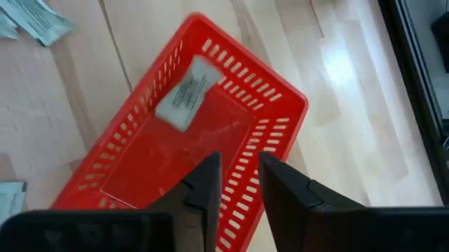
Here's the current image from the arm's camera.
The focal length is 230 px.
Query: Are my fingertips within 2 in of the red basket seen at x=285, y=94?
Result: No
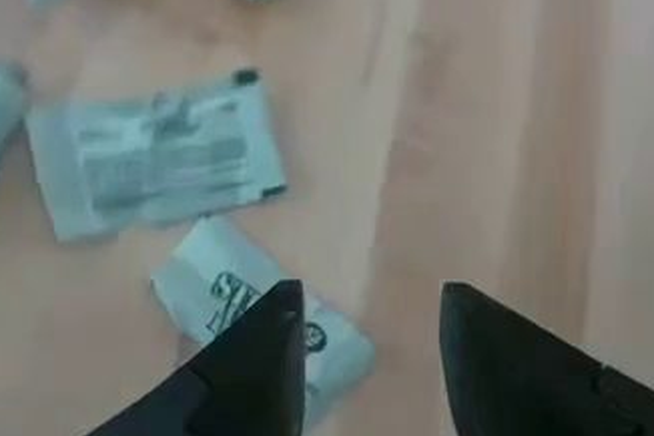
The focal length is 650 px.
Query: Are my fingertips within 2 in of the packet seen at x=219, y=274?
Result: No
